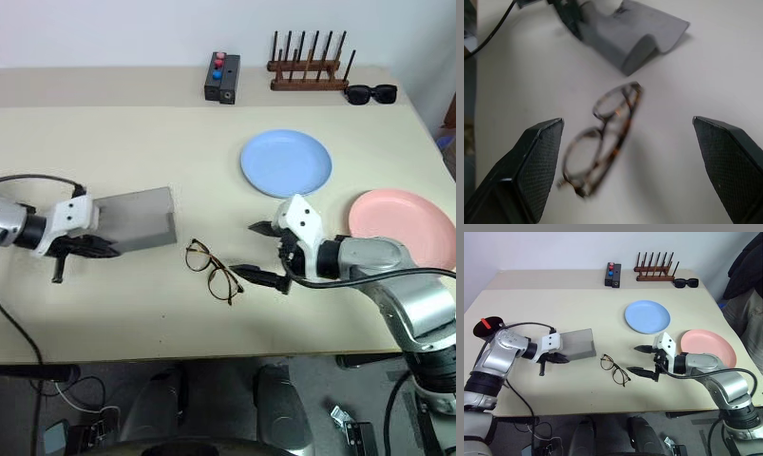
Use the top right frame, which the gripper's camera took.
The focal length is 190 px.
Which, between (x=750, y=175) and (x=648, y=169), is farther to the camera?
(x=648, y=169)

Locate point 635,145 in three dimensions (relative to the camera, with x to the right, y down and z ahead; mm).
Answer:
(22, 32, 173)

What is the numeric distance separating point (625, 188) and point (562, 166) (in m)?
0.06

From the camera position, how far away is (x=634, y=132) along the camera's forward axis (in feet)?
0.60

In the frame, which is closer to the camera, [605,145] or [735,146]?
[735,146]

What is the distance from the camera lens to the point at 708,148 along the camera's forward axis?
86 millimetres

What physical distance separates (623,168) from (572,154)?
2.02 inches

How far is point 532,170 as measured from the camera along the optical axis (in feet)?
0.21

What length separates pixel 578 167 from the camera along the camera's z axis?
169mm

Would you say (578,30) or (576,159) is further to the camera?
(578,30)

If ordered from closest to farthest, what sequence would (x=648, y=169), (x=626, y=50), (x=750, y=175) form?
1. (x=750, y=175)
2. (x=648, y=169)
3. (x=626, y=50)

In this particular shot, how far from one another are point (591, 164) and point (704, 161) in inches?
4.12

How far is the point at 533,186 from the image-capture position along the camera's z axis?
6.3 cm

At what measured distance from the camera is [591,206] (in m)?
0.14

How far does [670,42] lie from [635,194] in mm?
197

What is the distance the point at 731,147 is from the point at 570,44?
0.27 meters

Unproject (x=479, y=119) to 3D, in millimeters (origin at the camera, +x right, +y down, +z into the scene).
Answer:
(-160, 10, 222)

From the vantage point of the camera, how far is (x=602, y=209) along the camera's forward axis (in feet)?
0.47

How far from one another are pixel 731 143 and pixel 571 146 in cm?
14.3

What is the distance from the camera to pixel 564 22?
10.57 inches

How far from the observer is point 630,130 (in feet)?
0.60

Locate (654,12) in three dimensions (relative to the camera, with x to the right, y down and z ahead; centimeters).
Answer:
(6.6, -15.1, 28.2)

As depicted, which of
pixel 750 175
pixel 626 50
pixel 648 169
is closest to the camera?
pixel 750 175
